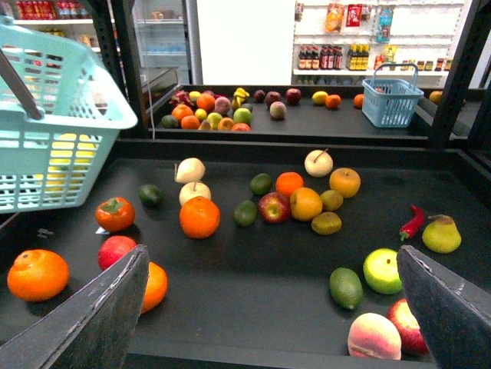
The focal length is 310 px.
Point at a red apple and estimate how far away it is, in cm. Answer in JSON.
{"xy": [274, 207], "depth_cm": 76.6}
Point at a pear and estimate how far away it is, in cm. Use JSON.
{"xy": [442, 234], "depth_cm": 67.9}
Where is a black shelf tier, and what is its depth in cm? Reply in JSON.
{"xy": [238, 291], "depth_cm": 60.7}
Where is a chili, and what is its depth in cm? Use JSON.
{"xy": [413, 223], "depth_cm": 75.4}
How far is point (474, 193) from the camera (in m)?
0.901
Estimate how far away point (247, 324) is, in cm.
54.4
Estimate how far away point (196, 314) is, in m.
0.561
